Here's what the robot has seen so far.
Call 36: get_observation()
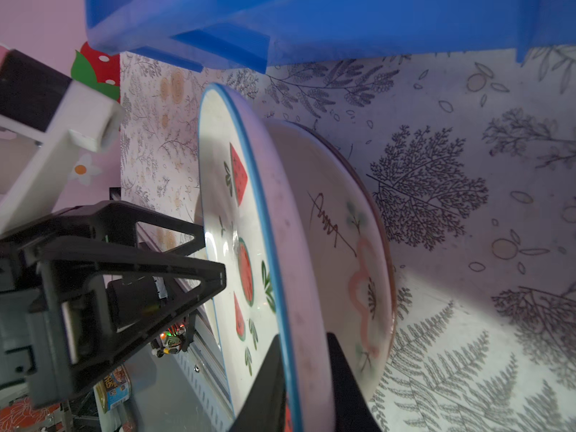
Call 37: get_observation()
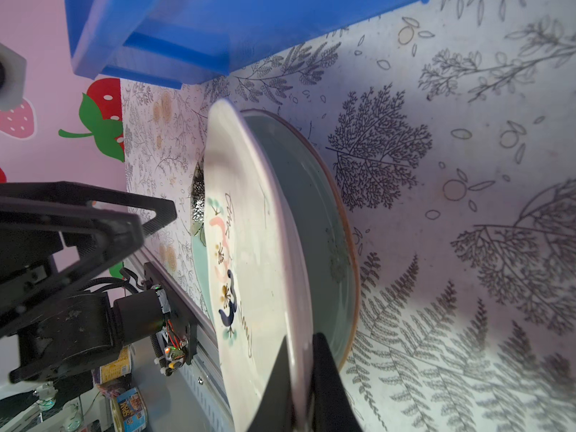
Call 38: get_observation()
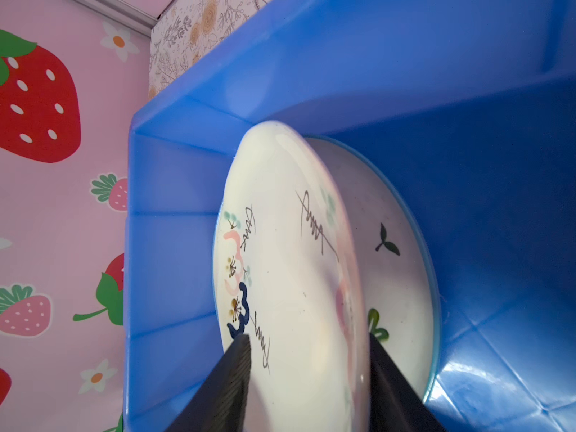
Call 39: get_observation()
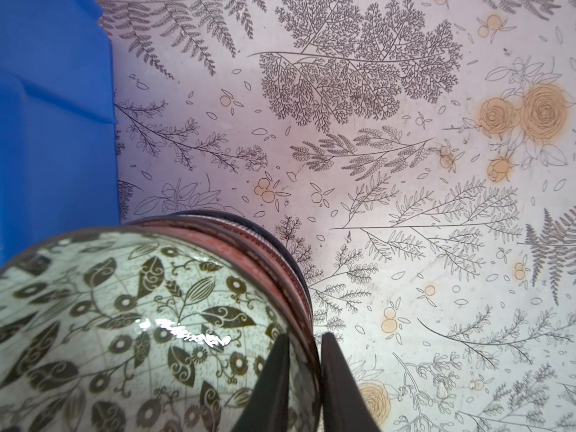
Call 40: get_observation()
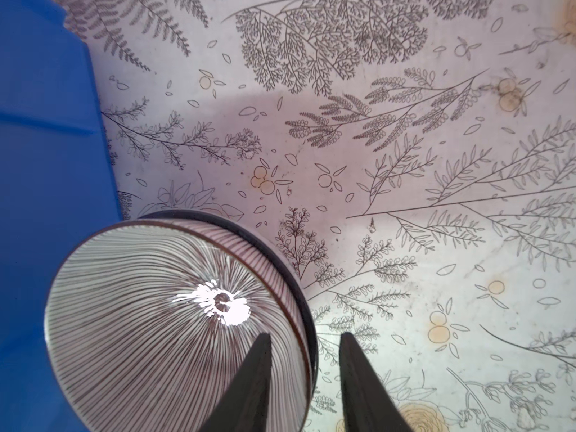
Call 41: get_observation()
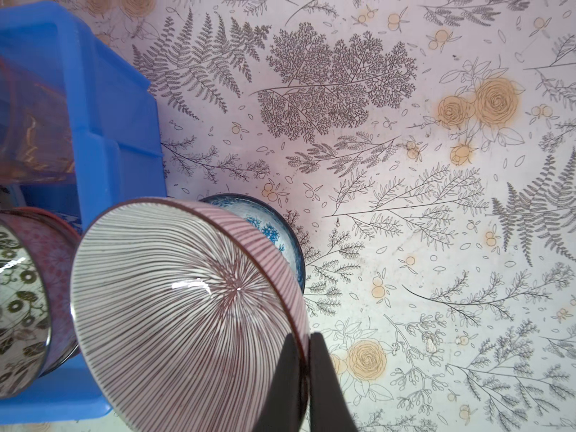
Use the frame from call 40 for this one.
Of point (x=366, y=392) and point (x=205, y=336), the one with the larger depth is point (x=205, y=336).
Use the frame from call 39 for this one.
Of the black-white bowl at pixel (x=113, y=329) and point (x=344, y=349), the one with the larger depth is point (x=344, y=349).
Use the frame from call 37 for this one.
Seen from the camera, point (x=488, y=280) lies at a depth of 98 millimetres.
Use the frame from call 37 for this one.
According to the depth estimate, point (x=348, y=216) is 146 millimetres from the camera.
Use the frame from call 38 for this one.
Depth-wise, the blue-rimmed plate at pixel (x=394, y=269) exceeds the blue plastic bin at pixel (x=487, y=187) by 22 millimetres.
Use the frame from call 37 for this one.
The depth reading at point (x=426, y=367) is 121 millimetres.
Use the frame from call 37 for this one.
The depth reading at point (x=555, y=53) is 76 millimetres.
